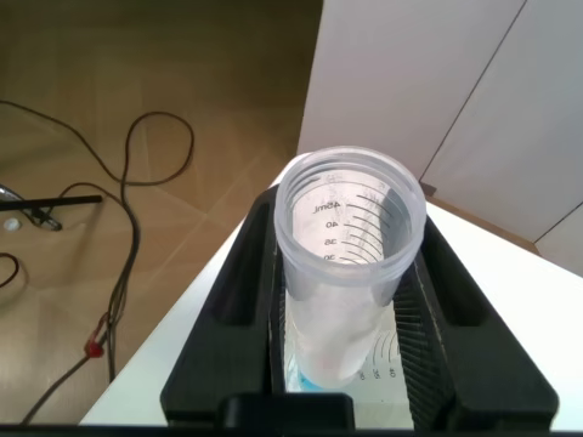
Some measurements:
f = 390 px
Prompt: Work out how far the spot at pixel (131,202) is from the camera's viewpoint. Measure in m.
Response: 1.195 m

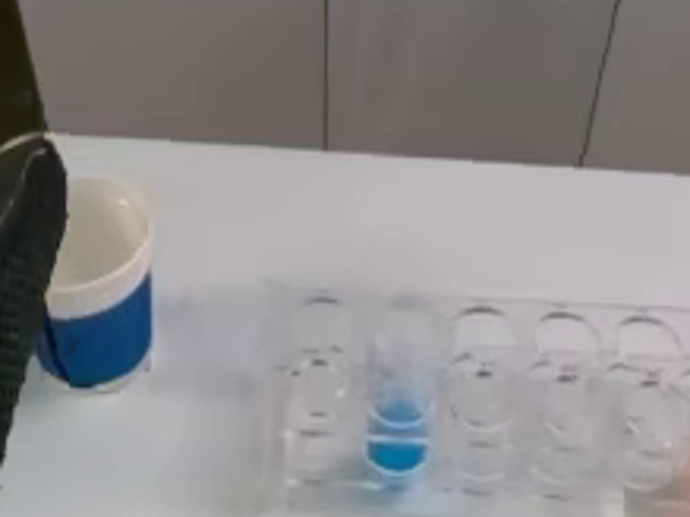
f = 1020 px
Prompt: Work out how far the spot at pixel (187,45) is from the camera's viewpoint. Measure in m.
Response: 1.369 m

